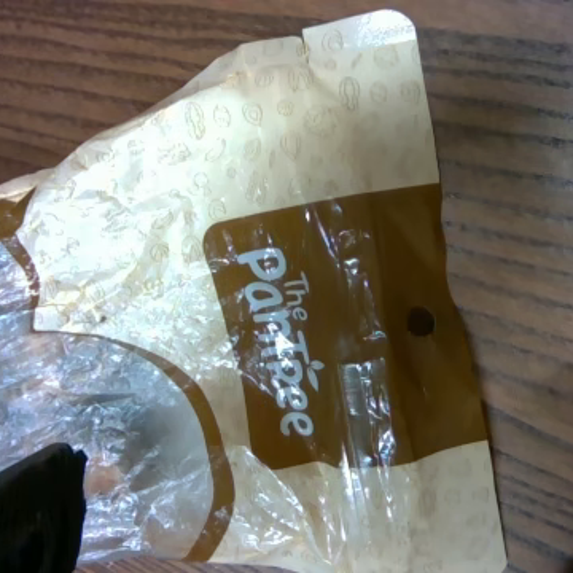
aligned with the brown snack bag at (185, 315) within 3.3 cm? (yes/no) no
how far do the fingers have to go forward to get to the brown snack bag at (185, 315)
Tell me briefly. 5.1 cm from the fingertips.
